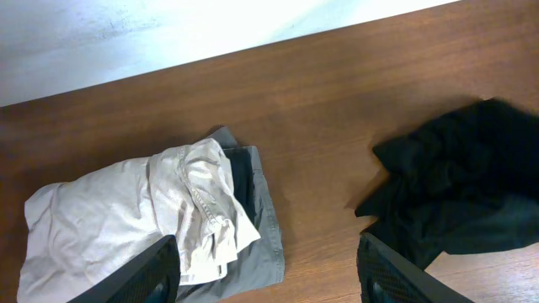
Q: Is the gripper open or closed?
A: It is open.
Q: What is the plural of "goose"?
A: The plural of "goose" is "geese".
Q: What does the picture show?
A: Two dark gripper fingers are over a brown wooden surface with a pile of white and grey cloth on the left and a crumpled black cloth on the right.
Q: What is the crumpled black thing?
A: It is a piece of black fabric, possibly a garment.
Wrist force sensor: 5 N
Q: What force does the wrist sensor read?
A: 5 N
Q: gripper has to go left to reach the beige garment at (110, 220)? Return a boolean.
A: true
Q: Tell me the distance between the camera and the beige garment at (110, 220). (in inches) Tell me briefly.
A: Somewhere near 14.5 inches.
